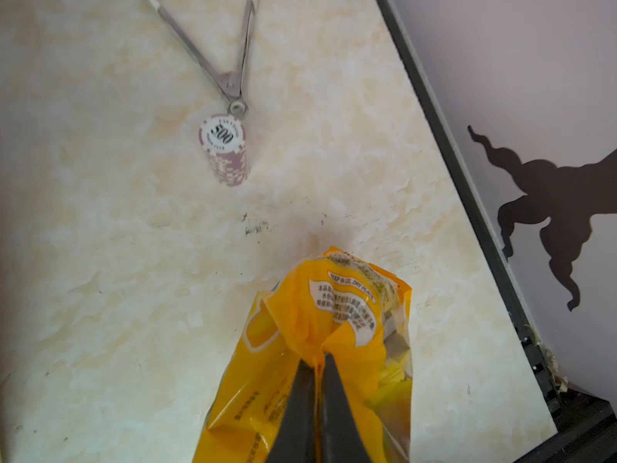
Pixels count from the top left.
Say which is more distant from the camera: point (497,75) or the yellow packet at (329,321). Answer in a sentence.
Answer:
Point (497,75) is further.
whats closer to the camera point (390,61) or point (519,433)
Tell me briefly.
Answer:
Point (519,433), by the look of it.
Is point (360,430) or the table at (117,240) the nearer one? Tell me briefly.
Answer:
Point (360,430).
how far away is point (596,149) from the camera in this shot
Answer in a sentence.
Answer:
It's roughly 9.8 inches from the lens.
